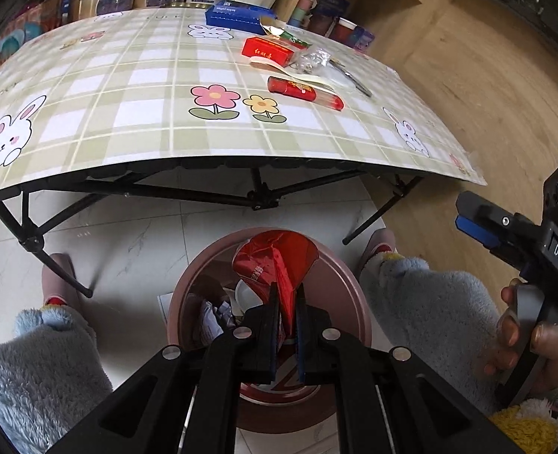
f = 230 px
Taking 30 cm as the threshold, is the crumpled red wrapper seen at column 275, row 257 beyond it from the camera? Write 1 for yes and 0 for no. 0
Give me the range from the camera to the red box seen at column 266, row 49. about 21.3 cm
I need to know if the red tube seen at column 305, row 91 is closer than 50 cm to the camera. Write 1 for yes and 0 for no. 1
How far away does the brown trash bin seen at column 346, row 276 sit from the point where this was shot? about 31.5 cm
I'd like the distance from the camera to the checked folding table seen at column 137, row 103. about 12.9 cm
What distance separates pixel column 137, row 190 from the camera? about 21.8 cm
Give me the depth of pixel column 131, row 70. about 14.6 cm
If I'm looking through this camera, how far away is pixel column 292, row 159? about 15.7 cm
